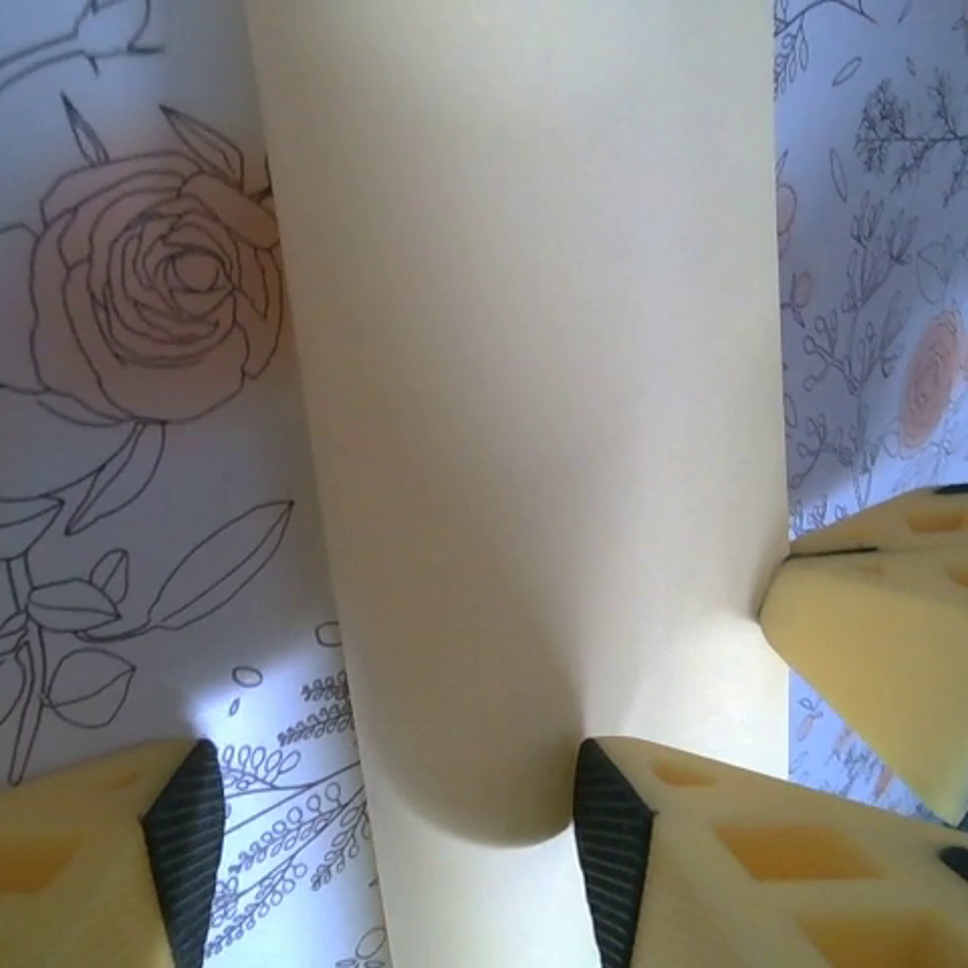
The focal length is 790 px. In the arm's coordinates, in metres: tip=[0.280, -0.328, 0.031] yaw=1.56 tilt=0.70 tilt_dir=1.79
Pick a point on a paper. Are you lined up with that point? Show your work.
Paper: at (527, 192)
Spot straight below the gripper: (335, 725)
Offset right in the image ≈ 0.016 m
Offset up in the image ≈ 0.065 m
Image right, in the arm's axes = (cos(yaw), sin(yaw)) = (cos(1.56), sin(1.56)) = (0.011, 1.000)
Image up, in the arm's axes = (-sin(yaw), cos(yaw)) = (-1.000, 0.011)
Move = offset right * image right + offset up * image up = 0.016 * (0.011, 1.000) + 0.065 * (-1.000, 0.011) = (-0.065, 0.017) m
Goal = tip + move = (0.280, -0.328) + (-0.065, 0.017) = (0.215, -0.311) m
Length of the move = sqrt((-0.065)^2 + 0.017^2) = 0.067 m
Lined up (within 0.02 m)? 0.067 >= 0.02, so no
